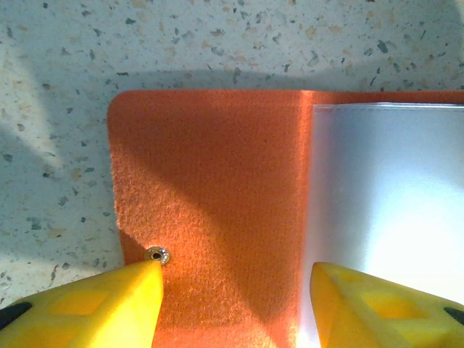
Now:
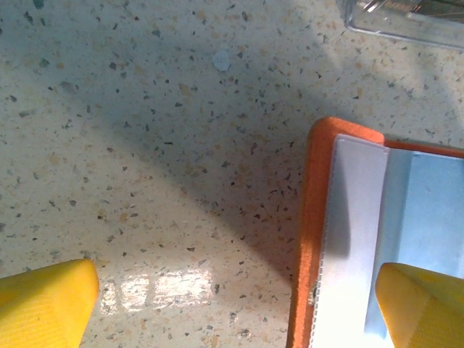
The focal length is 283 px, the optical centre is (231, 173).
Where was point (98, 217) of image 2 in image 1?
[44, 174]
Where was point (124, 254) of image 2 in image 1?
[83, 219]
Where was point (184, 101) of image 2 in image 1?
[137, 16]
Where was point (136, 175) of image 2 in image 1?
[86, 117]
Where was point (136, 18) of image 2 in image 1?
out of view
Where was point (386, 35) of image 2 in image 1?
out of view
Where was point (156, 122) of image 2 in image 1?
[104, 46]
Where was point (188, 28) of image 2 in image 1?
out of view
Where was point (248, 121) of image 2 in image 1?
[226, 39]
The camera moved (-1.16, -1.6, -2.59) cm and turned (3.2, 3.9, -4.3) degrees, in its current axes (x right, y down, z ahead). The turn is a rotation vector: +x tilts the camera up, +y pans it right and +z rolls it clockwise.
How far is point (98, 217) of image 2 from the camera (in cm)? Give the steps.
In image 1: (44, 174)
Lens distortion: small
Without the rotation = (44, 174) rotated by (-3.2, -3.9, 4.3) degrees = (15, 175)
Disparity in x = 15 - 98 = -83 px
Pixels from centre = 15 - 231 = -216 px
Depth = (focal length * move right - pixels from centre * move ahead) / disparity = (283 * (-1.16) - (-216) * (-2.59)) / (-83) = (-328.28 - 559.44) / (-83) = -887.72 / (-83) = 10.7 cm
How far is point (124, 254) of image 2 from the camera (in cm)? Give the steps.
In image 1: (83, 219)
Lens distortion: small
Without the rotation = (83, 219) rotated by (-3.2, -3.9, 4.3) degrees = (52, 225)
Disparity in x = 52 - 124 = -72 px
Pixels from centre = 52 - 231 = -179 px
Depth = (focal length * move right - pixels from centre * move ahead) / disparity = (283 * (-1.16) - (-179) * (-2.59)) / (-72) = (-328.28 - 463.61) / (-72) = -791.89 / (-72) = 11.0 cm
